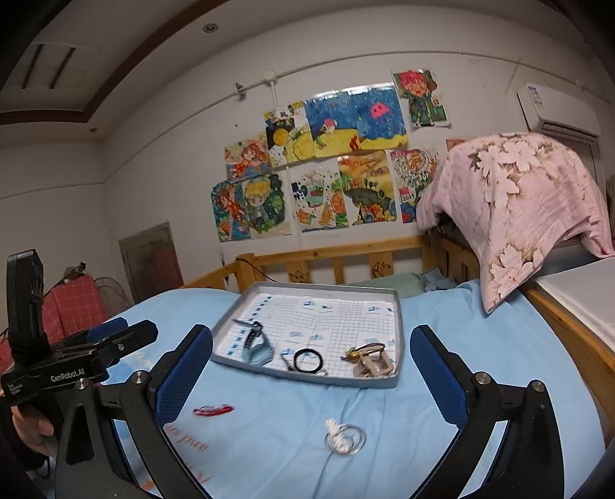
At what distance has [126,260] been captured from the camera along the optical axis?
6.012ft

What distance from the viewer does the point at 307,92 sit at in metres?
1.06

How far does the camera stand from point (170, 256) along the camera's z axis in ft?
5.26

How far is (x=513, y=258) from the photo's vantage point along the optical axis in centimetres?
30.5

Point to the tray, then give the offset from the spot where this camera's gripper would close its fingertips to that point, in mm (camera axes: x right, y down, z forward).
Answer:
[307, 378], offset (-4, 143, 196)

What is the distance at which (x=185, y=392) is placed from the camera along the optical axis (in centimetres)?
7.2

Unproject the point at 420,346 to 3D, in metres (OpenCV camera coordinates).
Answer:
(0.049, 0.039, 0.091)

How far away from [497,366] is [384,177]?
103.2 cm

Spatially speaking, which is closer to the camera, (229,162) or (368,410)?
(368,410)

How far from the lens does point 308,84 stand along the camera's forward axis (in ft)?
3.44

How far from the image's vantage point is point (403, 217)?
3.621ft

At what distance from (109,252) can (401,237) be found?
269.9cm

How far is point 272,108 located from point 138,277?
1.89 metres

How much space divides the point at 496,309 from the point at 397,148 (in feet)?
3.16

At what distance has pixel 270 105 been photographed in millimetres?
1131

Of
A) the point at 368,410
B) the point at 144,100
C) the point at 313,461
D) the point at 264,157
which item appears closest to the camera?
the point at 313,461

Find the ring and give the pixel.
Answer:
(344,437)

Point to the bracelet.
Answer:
(213, 410)

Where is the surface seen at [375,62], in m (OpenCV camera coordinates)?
(0.356, -1.066, 0.915)

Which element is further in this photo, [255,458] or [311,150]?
[311,150]
